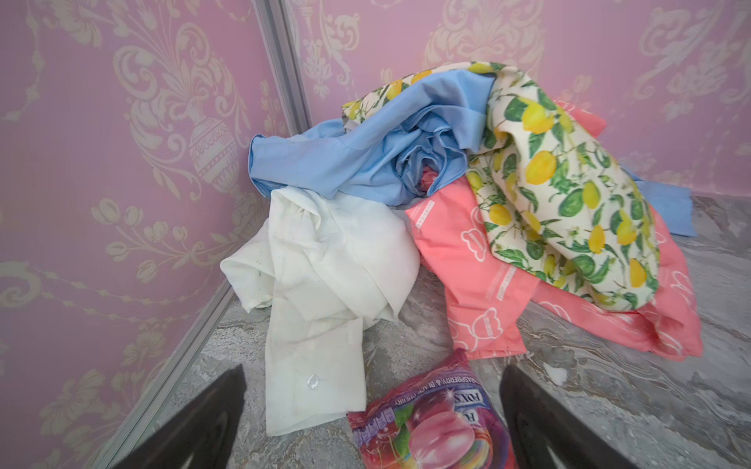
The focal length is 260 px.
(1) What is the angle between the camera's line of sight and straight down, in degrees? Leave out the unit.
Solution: 42
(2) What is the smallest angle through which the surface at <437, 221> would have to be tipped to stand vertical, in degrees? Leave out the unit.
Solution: 62
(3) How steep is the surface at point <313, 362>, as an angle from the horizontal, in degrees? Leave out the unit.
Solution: 16
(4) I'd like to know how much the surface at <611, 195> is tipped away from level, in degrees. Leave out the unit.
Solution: 52
